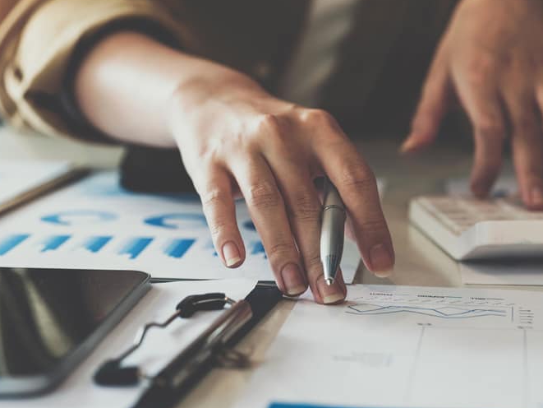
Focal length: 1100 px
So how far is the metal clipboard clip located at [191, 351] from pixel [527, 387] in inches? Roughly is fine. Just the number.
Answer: 5
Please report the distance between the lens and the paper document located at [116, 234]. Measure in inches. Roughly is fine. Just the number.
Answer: 24
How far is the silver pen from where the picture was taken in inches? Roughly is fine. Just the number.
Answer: 20
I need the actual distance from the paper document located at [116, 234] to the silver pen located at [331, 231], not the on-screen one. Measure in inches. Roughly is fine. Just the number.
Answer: 6
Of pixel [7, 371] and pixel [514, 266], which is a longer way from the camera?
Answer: pixel [514, 266]
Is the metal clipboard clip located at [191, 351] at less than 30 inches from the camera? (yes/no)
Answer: yes
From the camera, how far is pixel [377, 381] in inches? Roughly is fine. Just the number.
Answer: 17
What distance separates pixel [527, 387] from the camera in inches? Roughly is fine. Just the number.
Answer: 16
